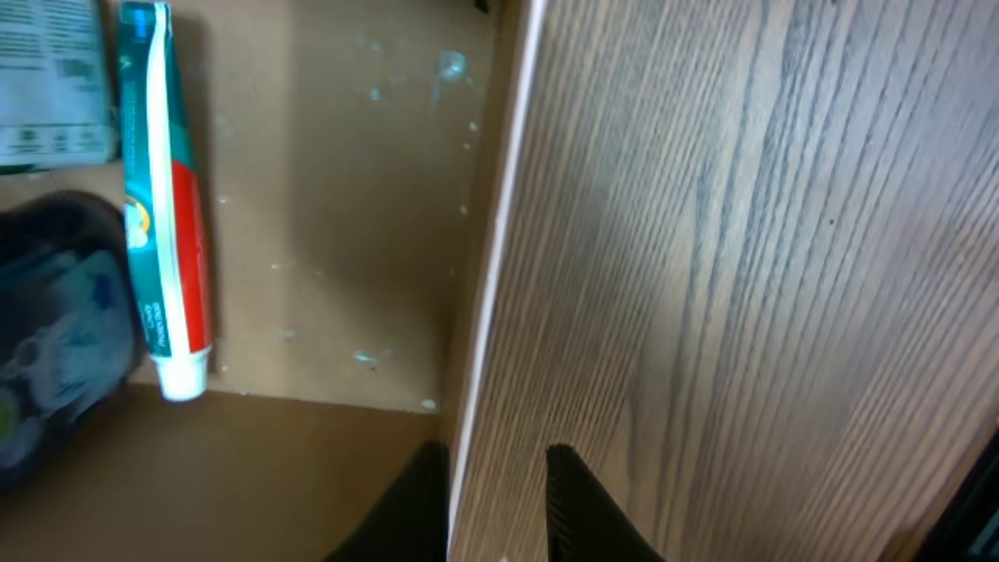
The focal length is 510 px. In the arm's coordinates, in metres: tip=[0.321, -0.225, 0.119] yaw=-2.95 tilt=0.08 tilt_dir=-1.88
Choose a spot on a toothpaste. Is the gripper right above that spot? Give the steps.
Toothpaste: pixel (164, 228)
Where the gripper would land: (488, 248)
Offset right in the picture ~ -0.118 m
Offset up in the picture ~ 0.015 m
Picture right, in the arm's axes = (cos(yaw), sin(yaw)) = (cos(-2.95), sin(-2.95)) = (-0.982, -0.190)
Picture up, in the arm's axes = (-sin(yaw), cos(yaw)) = (0.190, -0.982)
Move = offset right * picture right + offset up * picture up = -0.118 * (-0.982, -0.190) + 0.015 * (0.190, -0.982) = (0.119, 0.008) m
Target = tip + move = (0.321, -0.225) + (0.119, 0.008) = (0.440, -0.217) m
Distance to move = sqrt(0.119**2 + 0.008**2) = 0.119 m
Lined up (within 0.02 m)? 0.119 >= 0.02, so no
